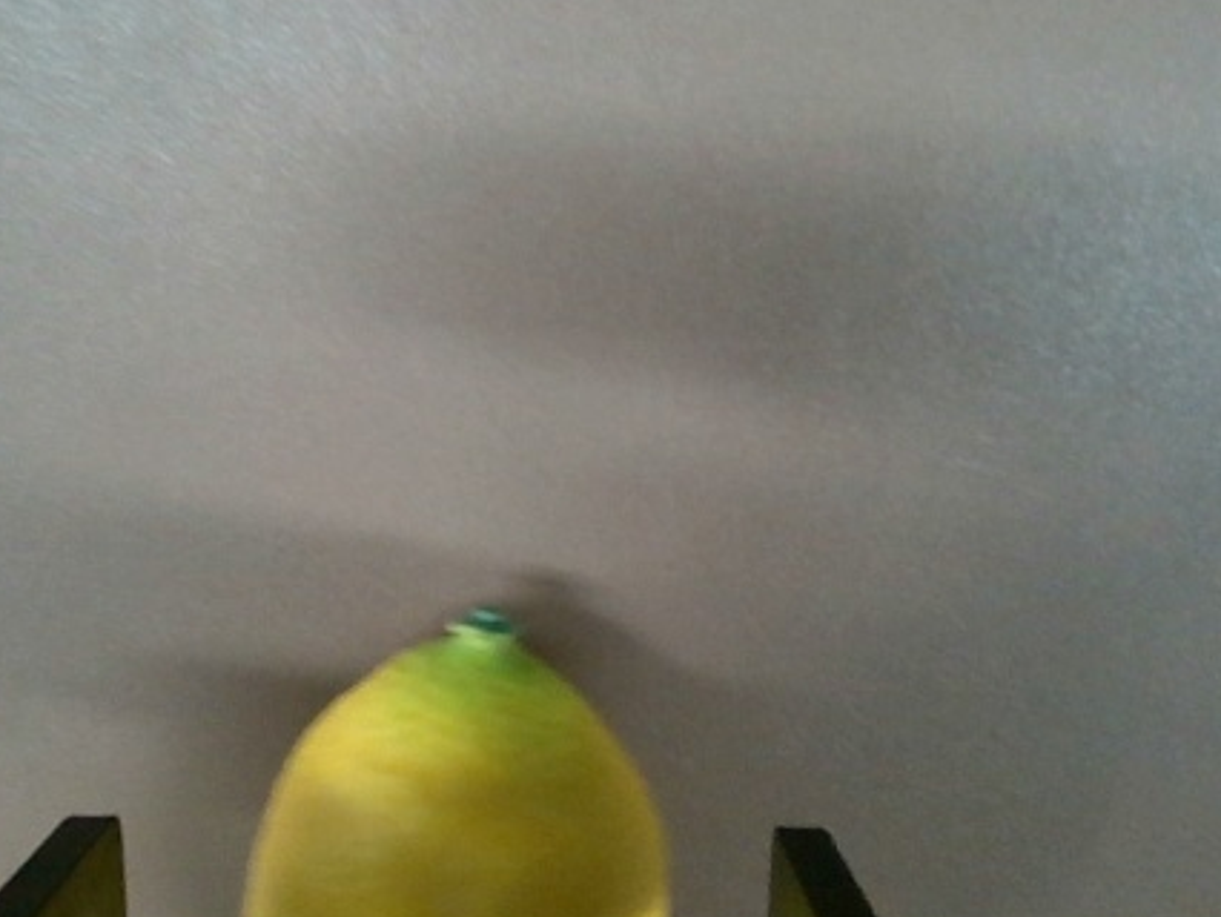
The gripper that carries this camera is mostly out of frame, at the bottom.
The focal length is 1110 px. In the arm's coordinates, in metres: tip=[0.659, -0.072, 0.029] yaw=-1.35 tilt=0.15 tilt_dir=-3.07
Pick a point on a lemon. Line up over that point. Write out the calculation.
Lemon: at (454, 895)
Spot straight below the gripper: (449, 882)
Gap right in the picture: about 0.003 m
Gap up in the picture: about 0.013 m
Picture right, in the arm's axes = (cos(yaw), sin(yaw)) = (cos(-1.35), sin(-1.35)) = (0.219, -0.976)
Picture up, in the arm's axes = (-sin(yaw), cos(yaw)) = (0.976, 0.219)
Move = gap right * picture right + gap up * picture up = 0.003 * (0.219, -0.976) + 0.013 * (0.976, 0.219) = (0.013, 0.000) m
Target = tip + move = (0.659, -0.072) + (0.013, 0.000) = (0.672, -0.072) m
Length of the move = sqrt(0.013^2 + 0.000^2) = 0.013 m
Lined up to begin with (within 0.02 m)? 0.013 < 0.02, so yes
